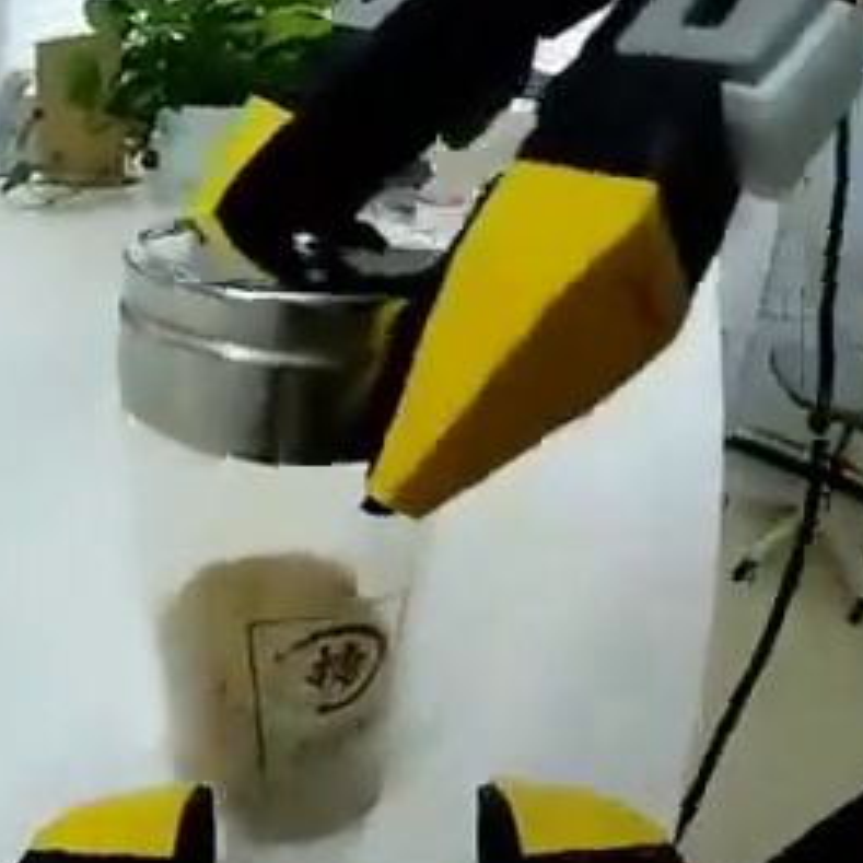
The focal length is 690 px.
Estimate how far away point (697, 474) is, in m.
0.31
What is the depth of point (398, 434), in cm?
7.9
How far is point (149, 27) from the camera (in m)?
0.73
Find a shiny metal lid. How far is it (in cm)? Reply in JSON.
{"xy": [247, 369], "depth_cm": 8.7}
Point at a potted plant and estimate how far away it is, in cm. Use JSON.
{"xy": [211, 41], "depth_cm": 72.3}
